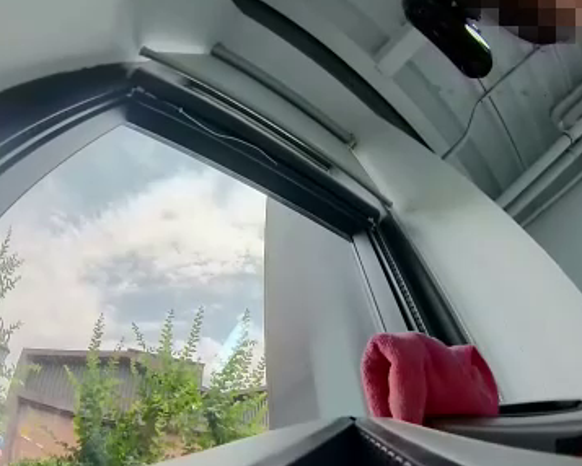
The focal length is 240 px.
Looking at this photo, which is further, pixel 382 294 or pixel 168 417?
pixel 168 417

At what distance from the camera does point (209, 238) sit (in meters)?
2.474

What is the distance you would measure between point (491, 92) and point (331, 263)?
66.24 inches

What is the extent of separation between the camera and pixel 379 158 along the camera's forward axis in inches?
37.18

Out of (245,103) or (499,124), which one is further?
(499,124)

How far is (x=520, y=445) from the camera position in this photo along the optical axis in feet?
0.144

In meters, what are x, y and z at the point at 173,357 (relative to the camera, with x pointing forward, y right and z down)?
(2.033, -1.122, 1.069)

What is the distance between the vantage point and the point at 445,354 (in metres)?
0.105

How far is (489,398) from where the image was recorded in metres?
0.088

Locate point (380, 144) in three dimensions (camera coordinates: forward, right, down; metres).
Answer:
(0.981, 0.353, -0.381)

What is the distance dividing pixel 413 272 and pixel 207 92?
23.60 inches

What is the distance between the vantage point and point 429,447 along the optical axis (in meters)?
0.052

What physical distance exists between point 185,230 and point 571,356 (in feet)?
8.733

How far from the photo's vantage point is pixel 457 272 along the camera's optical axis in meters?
0.447

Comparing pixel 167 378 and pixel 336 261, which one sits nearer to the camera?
pixel 336 261

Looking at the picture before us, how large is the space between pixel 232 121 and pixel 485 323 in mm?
650

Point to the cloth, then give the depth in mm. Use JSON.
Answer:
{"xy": [426, 375], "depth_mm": 95}

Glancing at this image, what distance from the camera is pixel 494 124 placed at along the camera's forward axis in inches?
56.27
